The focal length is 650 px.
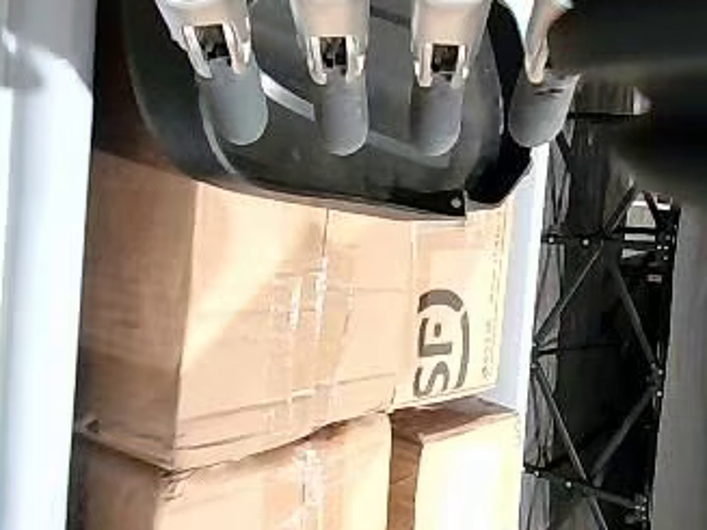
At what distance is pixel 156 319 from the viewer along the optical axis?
26.6 cm

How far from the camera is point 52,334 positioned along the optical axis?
0.802ft

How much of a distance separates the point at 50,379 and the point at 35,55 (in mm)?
115

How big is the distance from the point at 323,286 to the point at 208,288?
0.064m

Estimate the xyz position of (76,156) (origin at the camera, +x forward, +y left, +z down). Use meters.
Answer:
(0.238, 0.099, -0.039)

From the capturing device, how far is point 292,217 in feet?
0.962

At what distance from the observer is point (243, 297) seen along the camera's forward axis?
279 millimetres

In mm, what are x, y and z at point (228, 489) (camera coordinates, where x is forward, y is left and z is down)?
(287, 53, 97)

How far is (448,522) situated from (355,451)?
12.2cm

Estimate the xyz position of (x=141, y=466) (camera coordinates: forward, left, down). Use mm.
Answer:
(271, 85, 81)

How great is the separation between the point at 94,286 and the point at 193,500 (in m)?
0.097

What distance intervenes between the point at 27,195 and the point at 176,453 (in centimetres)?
11.3

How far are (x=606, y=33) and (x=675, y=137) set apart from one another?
1.2cm

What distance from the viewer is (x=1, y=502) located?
9.70 inches

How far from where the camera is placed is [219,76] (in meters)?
0.145

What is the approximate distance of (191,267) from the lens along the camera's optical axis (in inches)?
10.27

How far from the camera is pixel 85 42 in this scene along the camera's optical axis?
0.768 feet

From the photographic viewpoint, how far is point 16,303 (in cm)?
23.8
